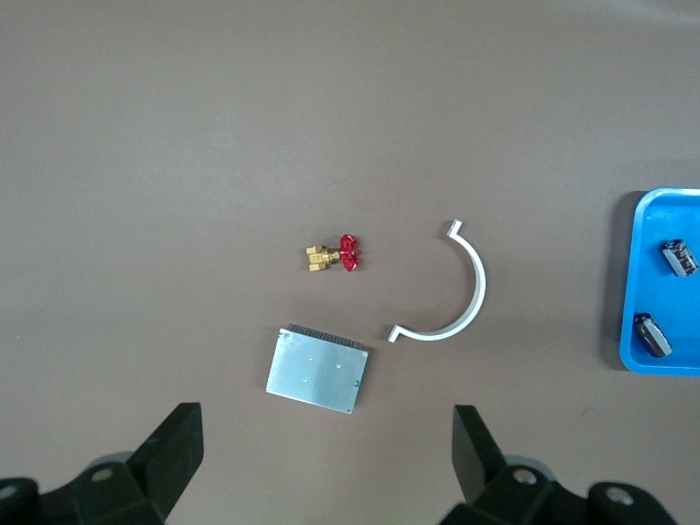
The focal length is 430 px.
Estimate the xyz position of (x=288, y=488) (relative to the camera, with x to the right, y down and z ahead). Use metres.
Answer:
(-0.098, 0.359, 0.670)

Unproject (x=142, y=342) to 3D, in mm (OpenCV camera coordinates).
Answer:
(-321, 123, 656)

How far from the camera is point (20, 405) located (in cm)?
67.5

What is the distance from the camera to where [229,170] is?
622 mm

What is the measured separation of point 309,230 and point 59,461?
1.818 feet

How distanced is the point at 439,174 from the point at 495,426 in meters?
0.392

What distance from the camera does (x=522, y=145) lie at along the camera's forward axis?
600 mm

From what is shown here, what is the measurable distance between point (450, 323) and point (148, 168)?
19.66 inches

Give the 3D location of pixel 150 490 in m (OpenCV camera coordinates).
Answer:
(-0.055, 0.062, 0.115)

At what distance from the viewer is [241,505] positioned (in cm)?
67.8

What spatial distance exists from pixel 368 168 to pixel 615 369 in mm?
475

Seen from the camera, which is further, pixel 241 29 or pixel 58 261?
pixel 58 261

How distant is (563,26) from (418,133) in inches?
9.59

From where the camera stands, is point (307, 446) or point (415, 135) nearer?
point (415, 135)

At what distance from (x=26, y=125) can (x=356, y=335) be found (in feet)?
1.889

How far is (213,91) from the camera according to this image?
0.611 meters

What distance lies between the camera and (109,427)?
26.50 inches

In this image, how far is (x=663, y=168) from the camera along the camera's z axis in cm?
59.5

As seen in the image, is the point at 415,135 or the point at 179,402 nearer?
the point at 415,135

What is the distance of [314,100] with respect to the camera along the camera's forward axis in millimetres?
606

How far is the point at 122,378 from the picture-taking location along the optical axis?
26.12 inches
